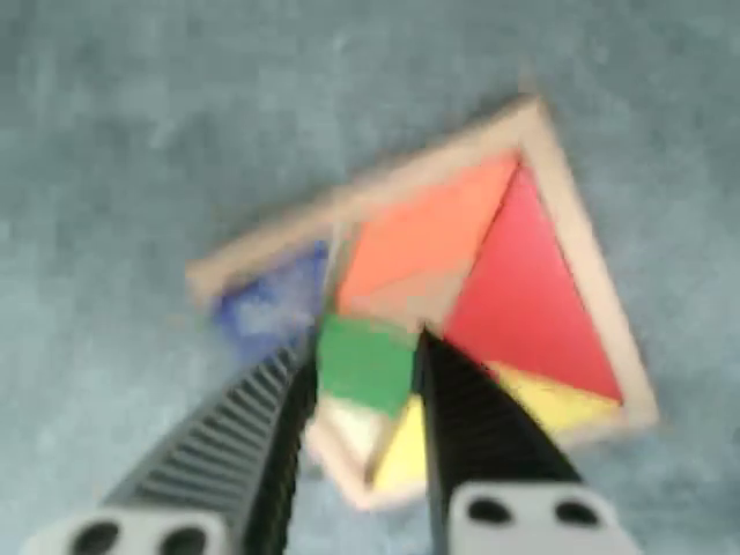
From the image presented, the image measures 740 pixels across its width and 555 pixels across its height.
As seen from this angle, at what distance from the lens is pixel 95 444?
191mm

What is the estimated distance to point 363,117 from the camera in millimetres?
138

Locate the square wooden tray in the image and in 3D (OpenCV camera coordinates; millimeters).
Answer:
(584,248), at (69, -7, 160)

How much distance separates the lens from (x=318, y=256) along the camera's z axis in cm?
15.8

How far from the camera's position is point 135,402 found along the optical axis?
0.183m

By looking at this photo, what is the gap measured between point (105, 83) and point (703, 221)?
0.564 ft

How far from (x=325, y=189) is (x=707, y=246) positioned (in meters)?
0.118

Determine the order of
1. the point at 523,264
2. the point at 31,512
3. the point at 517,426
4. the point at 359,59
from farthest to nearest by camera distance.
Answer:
the point at 31,512, the point at 523,264, the point at 359,59, the point at 517,426

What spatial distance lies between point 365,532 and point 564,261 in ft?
0.444

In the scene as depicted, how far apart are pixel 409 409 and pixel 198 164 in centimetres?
10.7

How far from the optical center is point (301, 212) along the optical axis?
0.493ft

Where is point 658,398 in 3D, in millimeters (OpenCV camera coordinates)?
(106, 45, 187)

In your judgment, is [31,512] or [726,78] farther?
[31,512]

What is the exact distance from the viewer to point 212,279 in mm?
159

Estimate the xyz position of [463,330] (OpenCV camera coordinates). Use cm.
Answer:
(3.5, 1.9, 17.3)

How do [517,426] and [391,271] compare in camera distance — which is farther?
[391,271]

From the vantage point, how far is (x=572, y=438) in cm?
19.5

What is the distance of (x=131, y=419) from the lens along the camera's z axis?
0.611 ft
